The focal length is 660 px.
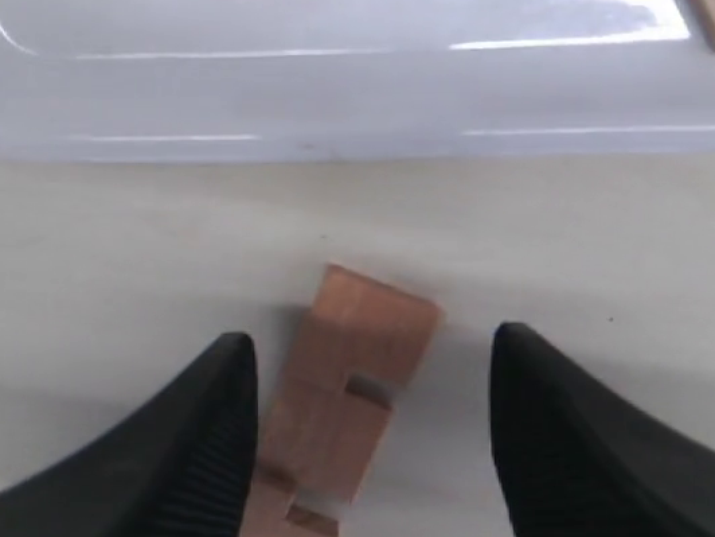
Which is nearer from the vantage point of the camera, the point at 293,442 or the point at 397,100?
the point at 397,100

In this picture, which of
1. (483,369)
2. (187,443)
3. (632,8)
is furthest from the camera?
(483,369)

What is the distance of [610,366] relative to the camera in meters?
0.145

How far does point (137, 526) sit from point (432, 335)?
0.088 metres

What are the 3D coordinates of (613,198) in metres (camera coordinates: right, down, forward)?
(0.052, -0.014, 0.135)

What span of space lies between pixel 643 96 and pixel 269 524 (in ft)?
0.392

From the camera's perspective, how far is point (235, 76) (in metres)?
0.127

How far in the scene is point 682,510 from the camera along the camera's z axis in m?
0.063

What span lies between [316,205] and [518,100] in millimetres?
45

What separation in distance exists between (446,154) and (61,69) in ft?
0.254

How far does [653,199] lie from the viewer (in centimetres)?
13.5

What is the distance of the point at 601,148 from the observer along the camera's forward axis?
0.127m

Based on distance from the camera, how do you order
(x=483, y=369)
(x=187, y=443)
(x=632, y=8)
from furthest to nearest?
(x=483, y=369) > (x=632, y=8) > (x=187, y=443)

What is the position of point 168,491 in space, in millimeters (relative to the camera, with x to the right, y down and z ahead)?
(-20, 23, 72)

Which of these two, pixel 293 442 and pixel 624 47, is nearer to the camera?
pixel 624 47

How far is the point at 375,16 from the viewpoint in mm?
125

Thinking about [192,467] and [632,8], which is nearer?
[192,467]

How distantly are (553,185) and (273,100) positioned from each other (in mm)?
59

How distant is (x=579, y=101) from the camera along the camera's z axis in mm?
127

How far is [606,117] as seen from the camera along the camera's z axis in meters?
0.127

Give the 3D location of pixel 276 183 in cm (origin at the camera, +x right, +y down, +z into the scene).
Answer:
(-1.7, -1.7, 13.5)

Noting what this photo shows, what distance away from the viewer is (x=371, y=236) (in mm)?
138
